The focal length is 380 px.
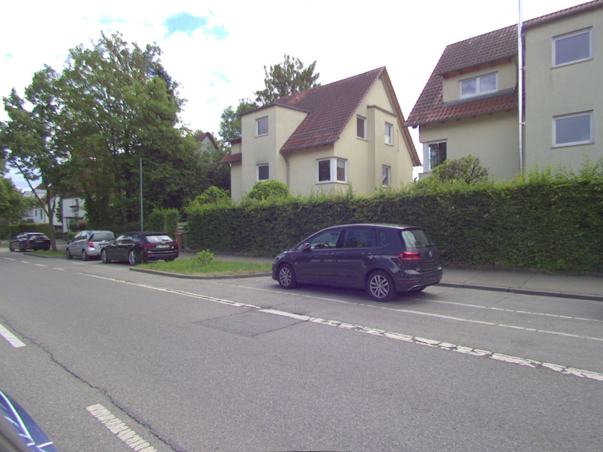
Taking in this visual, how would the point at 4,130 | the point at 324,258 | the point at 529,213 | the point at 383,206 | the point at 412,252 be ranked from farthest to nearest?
the point at 4,130
the point at 383,206
the point at 529,213
the point at 324,258
the point at 412,252

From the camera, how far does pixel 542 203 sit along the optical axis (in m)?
9.90

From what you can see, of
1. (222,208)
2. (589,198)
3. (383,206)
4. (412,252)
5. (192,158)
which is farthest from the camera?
(192,158)

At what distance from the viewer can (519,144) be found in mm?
14712

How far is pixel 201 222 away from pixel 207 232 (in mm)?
734

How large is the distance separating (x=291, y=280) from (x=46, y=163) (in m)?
22.0

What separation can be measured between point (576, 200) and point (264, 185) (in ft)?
43.0

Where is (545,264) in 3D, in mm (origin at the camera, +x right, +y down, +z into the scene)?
(6576, 1003, 9926)

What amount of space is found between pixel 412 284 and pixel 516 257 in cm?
529

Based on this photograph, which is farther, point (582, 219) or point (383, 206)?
point (383, 206)

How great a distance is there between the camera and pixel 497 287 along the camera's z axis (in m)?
8.53

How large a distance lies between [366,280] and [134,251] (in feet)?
38.9

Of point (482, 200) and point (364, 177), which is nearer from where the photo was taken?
point (482, 200)

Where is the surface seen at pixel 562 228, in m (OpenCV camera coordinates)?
(6.86, 0.06, 9.70)

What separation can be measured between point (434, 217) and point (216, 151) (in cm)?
2192

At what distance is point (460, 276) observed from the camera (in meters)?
10.00

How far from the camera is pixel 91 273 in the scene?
45.7 ft

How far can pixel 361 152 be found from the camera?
75.1ft

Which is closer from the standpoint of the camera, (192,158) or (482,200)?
(482,200)

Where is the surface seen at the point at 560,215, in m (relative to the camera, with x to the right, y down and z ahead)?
(6.76, -0.27, 9.60)

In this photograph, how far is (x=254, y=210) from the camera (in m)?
17.6

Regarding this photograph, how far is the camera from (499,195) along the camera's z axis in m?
10.6

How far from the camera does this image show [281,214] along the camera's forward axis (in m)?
16.7
